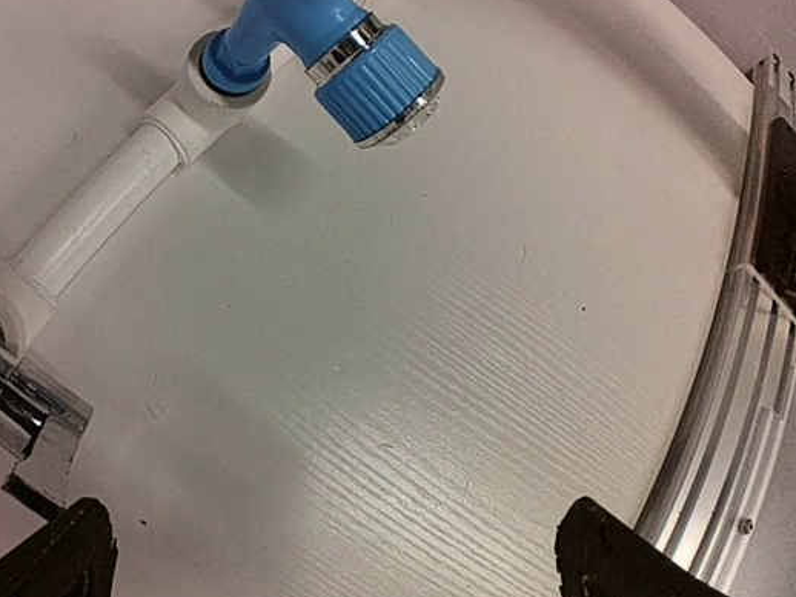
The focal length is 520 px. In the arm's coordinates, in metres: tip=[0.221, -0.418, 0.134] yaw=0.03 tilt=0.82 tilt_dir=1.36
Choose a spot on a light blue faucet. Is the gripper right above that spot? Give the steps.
Light blue faucet: at (378, 83)
Spot straight below the gripper: (267, 485)
Gap right in the image ≈ 0.017 m
Gap up in the image ≈ 0.124 m
Image right, in the arm's axes = (cos(yaw), sin(yaw)) = (cos(0.03), sin(0.03)) = (1.000, 0.030)
Image up, in the arm's axes = (-sin(yaw), cos(yaw)) = (-0.030, 1.000)
Move = gap right × image right + gap up × image up = 0.017 × (1.000, 0.030) + 0.124 × (-0.030, 1.000) = (0.013, 0.125) m
New position = tip + move = (0.221, -0.418) + (0.013, 0.125) = (0.234, -0.293) m
Distance to move = √(0.013² + 0.125²) = 0.126 m
Lined up (within 0.02 m)? 0.126 ≥ 0.02, so no
